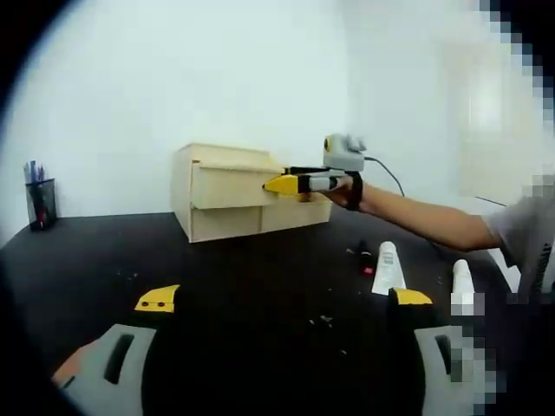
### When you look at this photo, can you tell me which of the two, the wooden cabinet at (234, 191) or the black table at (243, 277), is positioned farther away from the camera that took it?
wooden cabinet

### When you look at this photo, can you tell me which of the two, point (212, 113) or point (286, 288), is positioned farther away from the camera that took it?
point (212, 113)

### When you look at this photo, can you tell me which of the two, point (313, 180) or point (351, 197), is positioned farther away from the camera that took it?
point (351, 197)

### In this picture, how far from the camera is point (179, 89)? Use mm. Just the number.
335

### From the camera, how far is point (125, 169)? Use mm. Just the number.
304

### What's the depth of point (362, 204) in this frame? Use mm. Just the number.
319

